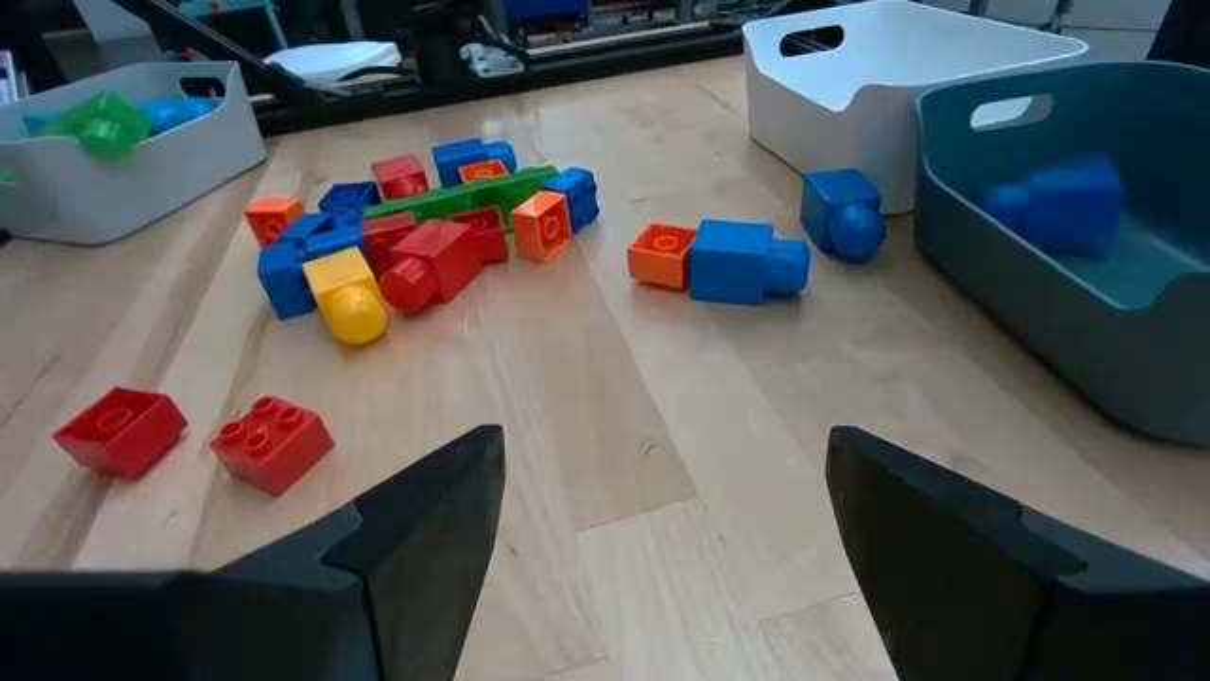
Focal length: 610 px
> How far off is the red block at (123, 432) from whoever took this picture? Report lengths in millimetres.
255 millimetres
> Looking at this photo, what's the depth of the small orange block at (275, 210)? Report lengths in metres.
0.401 metres
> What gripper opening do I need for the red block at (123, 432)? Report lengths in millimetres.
44 millimetres
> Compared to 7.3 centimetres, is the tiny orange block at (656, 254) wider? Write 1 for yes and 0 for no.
0
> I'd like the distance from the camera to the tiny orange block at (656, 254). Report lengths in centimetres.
33.1 centimetres
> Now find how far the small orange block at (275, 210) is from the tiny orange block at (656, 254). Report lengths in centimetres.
26.0 centimetres
